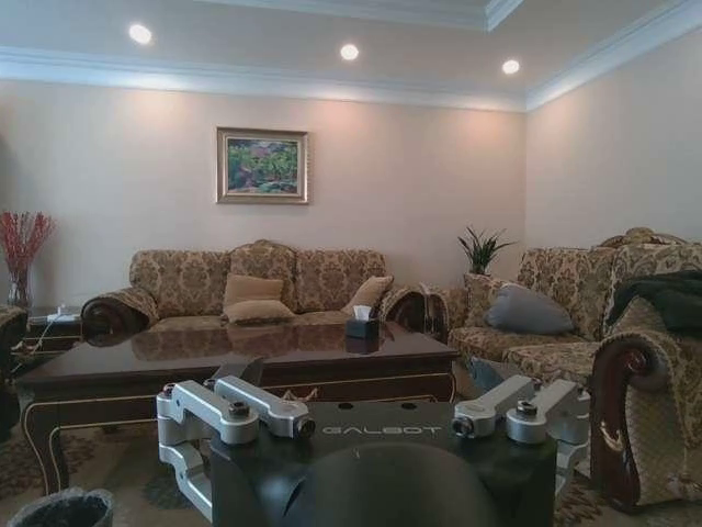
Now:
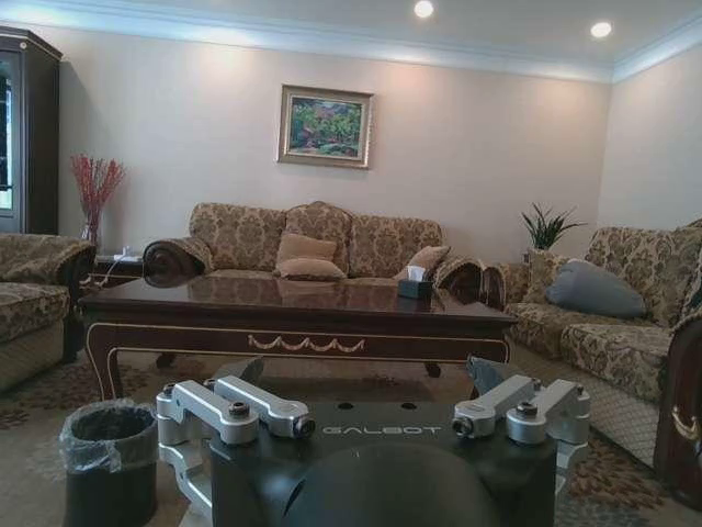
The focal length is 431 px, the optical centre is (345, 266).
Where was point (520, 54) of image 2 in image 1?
[442, 89]
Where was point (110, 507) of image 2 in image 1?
out of view
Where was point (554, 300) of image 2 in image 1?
[493, 323]
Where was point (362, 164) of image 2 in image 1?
[302, 200]
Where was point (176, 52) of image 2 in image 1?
[102, 98]
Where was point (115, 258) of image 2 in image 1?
[49, 319]
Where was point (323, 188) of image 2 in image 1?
[265, 226]
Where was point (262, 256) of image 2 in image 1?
[209, 300]
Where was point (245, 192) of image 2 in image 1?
[185, 236]
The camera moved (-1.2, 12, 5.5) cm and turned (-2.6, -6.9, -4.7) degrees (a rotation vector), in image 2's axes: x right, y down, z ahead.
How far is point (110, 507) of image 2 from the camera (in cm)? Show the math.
Match in image 1: out of view, so can't triangulate
Estimated depth ≈ 106.5 cm
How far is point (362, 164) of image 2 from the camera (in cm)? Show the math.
Match in image 1: (302, 200)
Lens distortion: small
Corrected for the turn = (302, 200) rotated by (2.6, 6.9, 4.7) degrees = (360, 179)
Shift in y = 179 − 164 = 15 px
Pixels from centre = 179 − 266 = -87 px
Depth = (focal length × move down − pixels from centre × move ahead) / shift = (431 × 12 − (-87) × 5.5) / 15 = (5172 − (-478.5)) / 15 = 5650.5 / 15 = 376.7 cm
